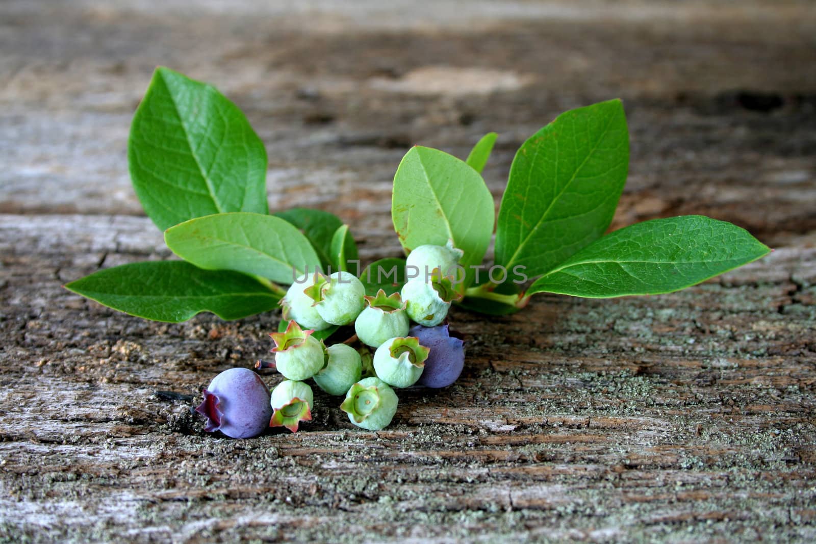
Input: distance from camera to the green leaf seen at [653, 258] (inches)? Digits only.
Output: 7.9
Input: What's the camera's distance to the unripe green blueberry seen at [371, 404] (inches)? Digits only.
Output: 7.7
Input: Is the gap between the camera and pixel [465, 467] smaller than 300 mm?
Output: yes
